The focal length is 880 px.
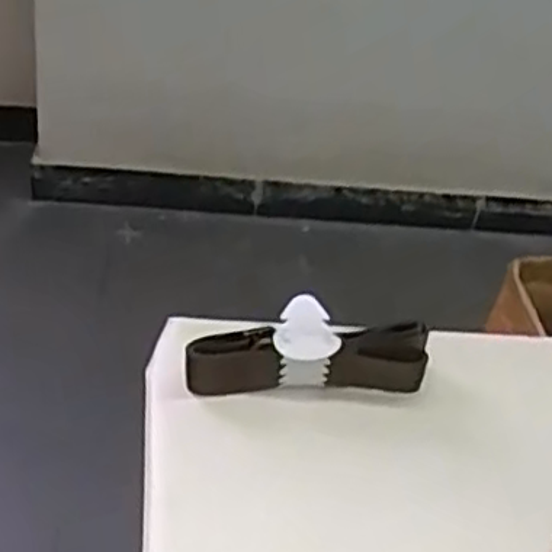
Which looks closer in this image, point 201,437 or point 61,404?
point 201,437

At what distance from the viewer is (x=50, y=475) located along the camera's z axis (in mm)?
1954

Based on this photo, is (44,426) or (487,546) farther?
(44,426)

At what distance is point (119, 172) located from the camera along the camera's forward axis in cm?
229.9

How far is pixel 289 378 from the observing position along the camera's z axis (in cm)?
68.4

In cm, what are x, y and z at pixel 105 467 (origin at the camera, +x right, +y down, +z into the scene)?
(-39.4, 44.1, 199.6)

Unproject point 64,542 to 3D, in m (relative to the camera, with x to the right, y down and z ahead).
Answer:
(-0.455, 0.575, 1.856)

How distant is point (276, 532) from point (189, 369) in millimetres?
146

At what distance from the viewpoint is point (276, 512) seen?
596 mm

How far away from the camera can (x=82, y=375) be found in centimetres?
214.5

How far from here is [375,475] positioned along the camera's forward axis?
63.3 cm

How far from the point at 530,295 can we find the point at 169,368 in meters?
0.588

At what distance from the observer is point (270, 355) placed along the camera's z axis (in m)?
0.676

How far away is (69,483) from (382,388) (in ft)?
4.650

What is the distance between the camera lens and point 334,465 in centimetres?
63.8

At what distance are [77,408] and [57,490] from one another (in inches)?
8.21

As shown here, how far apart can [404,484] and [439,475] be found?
0.091 ft

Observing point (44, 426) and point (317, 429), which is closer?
point (317, 429)

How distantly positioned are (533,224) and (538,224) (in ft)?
0.037

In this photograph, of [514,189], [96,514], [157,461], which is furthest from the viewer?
[514,189]

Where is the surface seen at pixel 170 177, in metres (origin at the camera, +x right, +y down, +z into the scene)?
(-0.274, -0.254, 2.270)

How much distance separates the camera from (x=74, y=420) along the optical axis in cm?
205.3

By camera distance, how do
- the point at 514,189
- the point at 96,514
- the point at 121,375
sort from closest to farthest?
the point at 96,514 < the point at 121,375 < the point at 514,189
